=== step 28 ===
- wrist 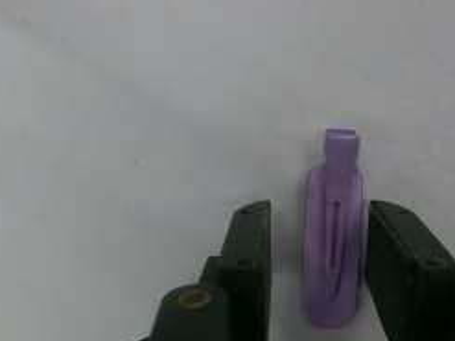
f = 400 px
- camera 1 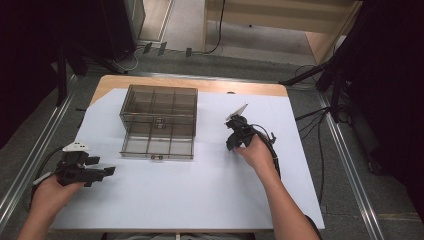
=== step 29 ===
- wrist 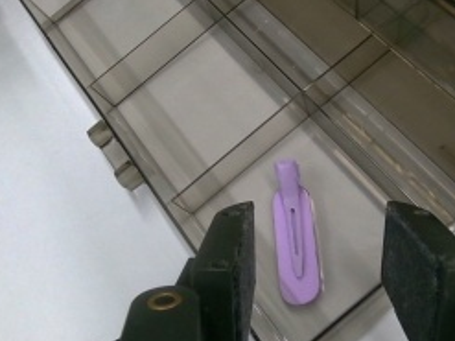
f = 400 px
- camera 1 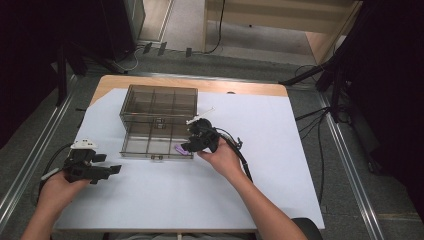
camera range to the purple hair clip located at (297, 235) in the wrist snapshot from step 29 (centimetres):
15
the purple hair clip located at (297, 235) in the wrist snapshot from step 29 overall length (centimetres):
5
